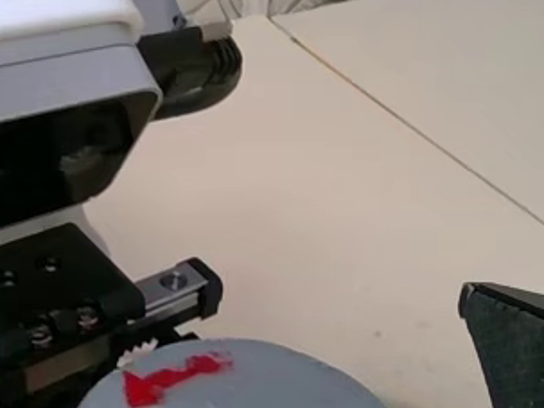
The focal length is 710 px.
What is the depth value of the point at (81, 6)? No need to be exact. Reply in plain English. Around 110 millimetres.
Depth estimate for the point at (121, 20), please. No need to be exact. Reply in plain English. 115 millimetres, roughly.
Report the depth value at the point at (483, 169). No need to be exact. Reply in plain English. Somewhere near 445 millimetres.
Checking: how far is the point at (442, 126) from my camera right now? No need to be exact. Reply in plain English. The depth is 494 millimetres.
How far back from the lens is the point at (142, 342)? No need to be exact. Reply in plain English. About 146 millimetres.
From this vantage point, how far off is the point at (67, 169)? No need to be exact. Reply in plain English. About 122 millimetres.
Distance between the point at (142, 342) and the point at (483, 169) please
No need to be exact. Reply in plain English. Close to 338 millimetres.
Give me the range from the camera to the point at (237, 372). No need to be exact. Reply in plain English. Around 95 millimetres.
